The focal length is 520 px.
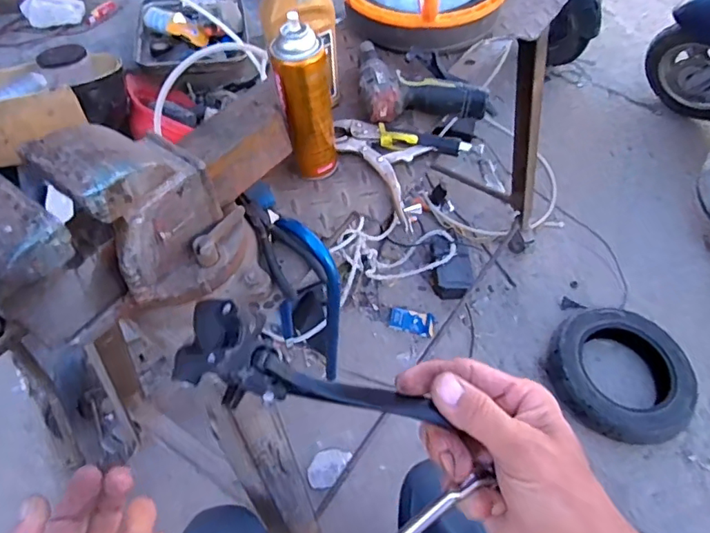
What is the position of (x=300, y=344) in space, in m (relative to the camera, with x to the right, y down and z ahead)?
(-0.129, 0.183, 1.261)

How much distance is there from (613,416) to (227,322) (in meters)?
1.061

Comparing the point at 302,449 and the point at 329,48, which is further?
the point at 302,449

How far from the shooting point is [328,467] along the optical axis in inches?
43.50

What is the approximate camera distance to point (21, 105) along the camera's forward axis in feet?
3.104

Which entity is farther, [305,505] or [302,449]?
[302,449]

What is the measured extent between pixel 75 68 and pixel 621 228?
1447 millimetres

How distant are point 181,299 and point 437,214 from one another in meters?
1.062

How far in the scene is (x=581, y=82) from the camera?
181.2 centimetres

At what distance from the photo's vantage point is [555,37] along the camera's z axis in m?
1.701

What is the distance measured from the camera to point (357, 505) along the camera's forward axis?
1.105 metres

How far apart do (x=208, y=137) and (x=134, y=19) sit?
40.90 inches

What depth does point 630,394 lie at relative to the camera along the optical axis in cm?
120.6

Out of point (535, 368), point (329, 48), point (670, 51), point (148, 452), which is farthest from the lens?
point (670, 51)

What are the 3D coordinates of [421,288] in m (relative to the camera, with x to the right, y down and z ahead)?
(0.173, 0.053, 1.352)

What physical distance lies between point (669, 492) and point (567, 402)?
9.86 inches

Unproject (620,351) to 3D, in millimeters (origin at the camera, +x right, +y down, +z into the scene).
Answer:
(642, 200, 1279)

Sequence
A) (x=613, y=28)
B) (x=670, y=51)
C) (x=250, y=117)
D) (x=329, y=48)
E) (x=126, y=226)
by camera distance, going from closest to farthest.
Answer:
(x=126, y=226)
(x=250, y=117)
(x=329, y=48)
(x=670, y=51)
(x=613, y=28)

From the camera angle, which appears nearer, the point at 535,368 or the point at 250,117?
the point at 250,117

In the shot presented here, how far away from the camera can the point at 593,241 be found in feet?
4.804

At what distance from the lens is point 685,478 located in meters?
1.124

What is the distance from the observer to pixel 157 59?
1.245 metres

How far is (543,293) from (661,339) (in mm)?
278
